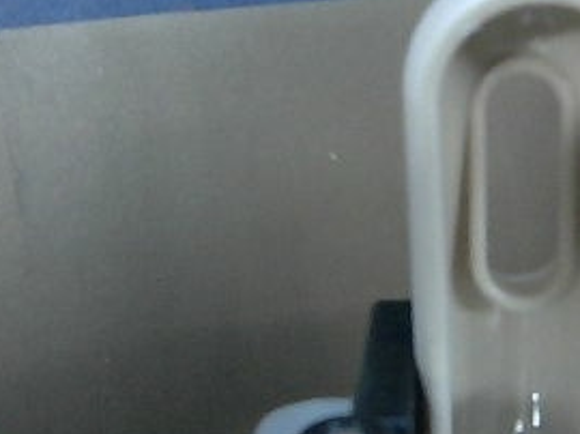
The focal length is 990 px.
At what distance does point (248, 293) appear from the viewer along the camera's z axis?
230 millimetres

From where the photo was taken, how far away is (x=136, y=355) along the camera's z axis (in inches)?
9.27

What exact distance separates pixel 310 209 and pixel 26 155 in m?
0.07

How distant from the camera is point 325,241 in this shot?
225mm

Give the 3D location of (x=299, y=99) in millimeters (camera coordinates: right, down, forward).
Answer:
(2, -26, 222)

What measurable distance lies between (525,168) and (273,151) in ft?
0.18

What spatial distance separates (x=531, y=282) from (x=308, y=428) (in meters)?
0.05

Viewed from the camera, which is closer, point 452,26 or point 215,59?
point 452,26

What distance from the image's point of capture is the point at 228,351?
0.23 metres

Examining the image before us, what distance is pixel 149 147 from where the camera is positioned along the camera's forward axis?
0.23 metres

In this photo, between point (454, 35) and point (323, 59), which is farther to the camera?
point (323, 59)

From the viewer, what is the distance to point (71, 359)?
238mm

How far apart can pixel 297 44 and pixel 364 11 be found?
1.6 centimetres

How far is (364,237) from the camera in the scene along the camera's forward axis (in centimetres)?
22.4

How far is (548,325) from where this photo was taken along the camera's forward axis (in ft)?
0.49

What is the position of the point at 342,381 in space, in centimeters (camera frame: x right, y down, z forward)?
(1.2, 3.7, 22.8)

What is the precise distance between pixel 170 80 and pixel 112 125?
0.054ft

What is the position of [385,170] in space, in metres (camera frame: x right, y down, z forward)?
(0.021, -0.010, 0.221)

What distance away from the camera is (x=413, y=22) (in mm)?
215

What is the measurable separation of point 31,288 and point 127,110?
0.05m
